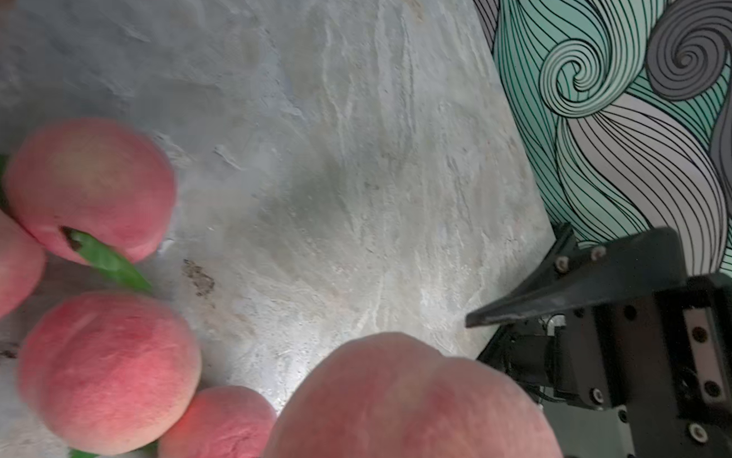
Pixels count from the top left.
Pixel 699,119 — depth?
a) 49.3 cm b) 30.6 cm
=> a
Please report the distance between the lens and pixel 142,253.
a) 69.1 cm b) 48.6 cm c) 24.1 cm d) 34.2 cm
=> c
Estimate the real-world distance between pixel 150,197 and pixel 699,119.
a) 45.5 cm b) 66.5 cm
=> b
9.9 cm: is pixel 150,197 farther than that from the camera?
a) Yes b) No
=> a
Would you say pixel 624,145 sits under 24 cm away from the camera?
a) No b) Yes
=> a
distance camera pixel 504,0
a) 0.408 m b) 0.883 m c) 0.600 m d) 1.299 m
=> c
